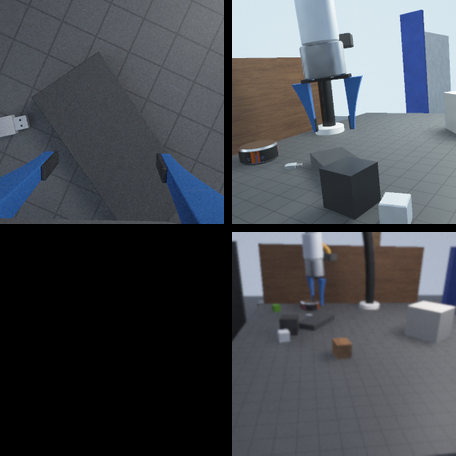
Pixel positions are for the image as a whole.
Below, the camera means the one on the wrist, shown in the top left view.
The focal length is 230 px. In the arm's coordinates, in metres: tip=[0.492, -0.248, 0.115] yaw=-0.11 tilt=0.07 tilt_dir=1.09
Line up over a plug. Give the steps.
Plug: pixel (8, 125)
Going straight down, the gripper lands at: (110, 140)
Error right in the picture ≈ -0.092 m
Error up in the picture ≈ 0.009 m
Picture right, in the arm's axes = (cos(yaw), sin(yaw)) = (cos(-0.11), sin(-0.11)) = (0.994, -0.110)
Picture up, in the arm's axes = (-sin(yaw), cos(yaw)) = (0.110, 0.994)
Move = error right × picture right + error up × picture up = -0.092 × (0.994, -0.110) + 0.009 × (0.110, 0.994) = (-0.090, 0.019) m
Goal = tip + move = (0.492, -0.248) + (-0.090, 0.019) = (0.402, -0.229) m
Distance to move = √((-0.090)² + 0.019²) = 0.092 m
Lined up already (within 0.02 m)? 0.092 ≥ 0.02, so no
